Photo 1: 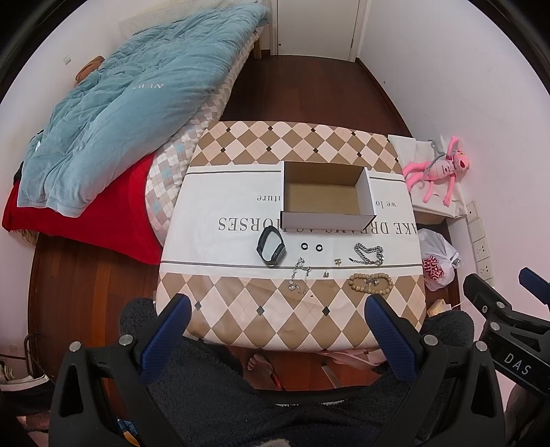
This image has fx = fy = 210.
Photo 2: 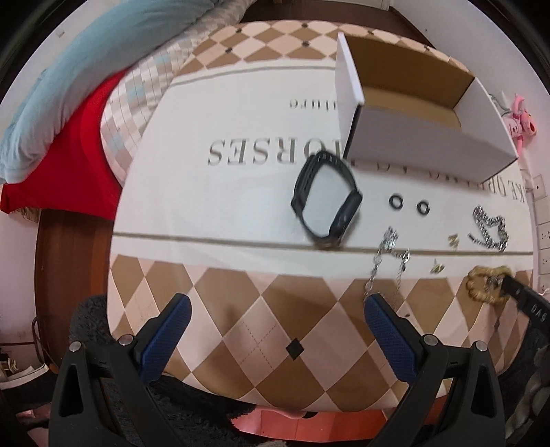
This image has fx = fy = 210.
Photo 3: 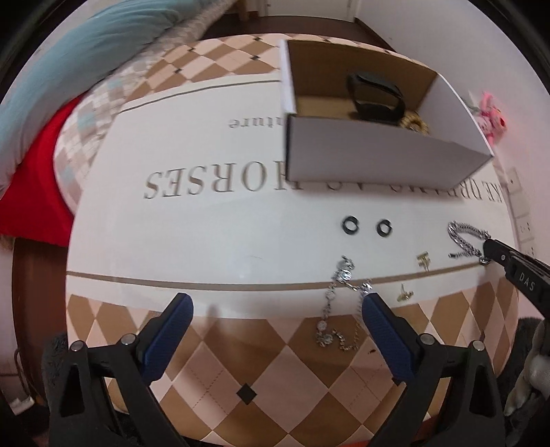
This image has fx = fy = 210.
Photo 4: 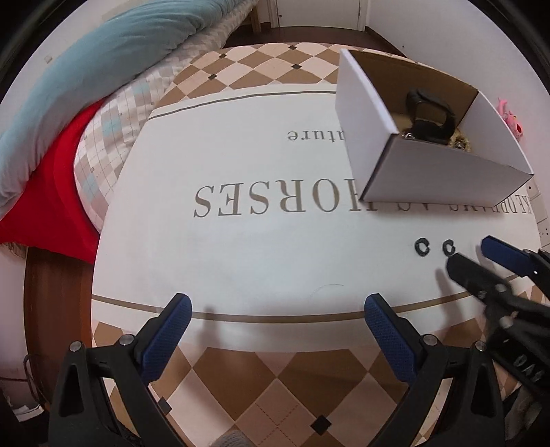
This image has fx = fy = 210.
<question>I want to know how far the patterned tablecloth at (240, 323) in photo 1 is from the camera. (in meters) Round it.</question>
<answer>about 0.35 metres</answer>
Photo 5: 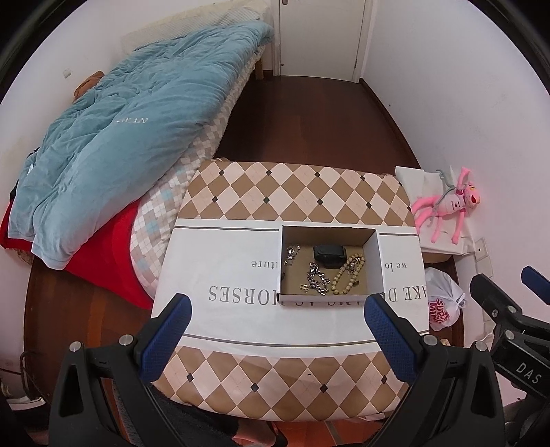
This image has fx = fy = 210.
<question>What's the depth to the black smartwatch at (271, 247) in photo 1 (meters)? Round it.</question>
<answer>about 0.41 metres</answer>
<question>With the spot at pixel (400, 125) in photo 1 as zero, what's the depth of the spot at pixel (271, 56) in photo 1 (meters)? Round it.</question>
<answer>about 0.48 metres</answer>
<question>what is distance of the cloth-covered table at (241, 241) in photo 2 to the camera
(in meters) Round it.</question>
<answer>about 0.17 metres</answer>
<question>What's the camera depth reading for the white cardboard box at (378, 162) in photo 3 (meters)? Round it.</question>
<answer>about 0.13 metres</answer>
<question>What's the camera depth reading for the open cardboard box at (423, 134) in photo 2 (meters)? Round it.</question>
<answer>about 0.12 metres</answer>
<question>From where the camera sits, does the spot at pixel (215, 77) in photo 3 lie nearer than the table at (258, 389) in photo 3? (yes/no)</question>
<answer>no</answer>
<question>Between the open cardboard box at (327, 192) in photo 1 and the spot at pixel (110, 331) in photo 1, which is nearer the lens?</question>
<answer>the open cardboard box at (327, 192) in photo 1</answer>
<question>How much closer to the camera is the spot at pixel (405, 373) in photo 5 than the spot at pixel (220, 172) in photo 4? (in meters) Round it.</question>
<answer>0.11 metres</answer>
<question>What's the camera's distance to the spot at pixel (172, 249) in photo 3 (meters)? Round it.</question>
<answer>about 0.15 metres</answer>
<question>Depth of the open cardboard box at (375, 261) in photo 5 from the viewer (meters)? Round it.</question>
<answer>about 0.35 metres</answer>
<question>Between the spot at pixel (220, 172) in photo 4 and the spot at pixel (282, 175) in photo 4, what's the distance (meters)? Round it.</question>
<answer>about 0.05 metres</answer>
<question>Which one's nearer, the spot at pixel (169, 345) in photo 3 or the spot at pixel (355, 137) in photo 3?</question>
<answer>the spot at pixel (169, 345) in photo 3</answer>
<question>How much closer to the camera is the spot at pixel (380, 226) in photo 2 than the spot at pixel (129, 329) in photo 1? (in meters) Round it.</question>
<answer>0.16 metres</answer>
